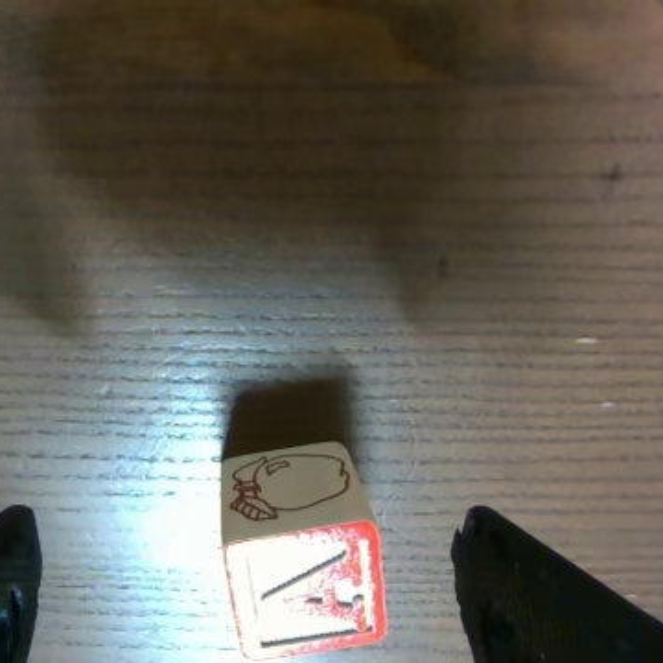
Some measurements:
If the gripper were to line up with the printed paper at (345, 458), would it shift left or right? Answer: printed paper not found
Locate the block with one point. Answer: (299, 575)
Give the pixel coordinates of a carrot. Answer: no carrot visible
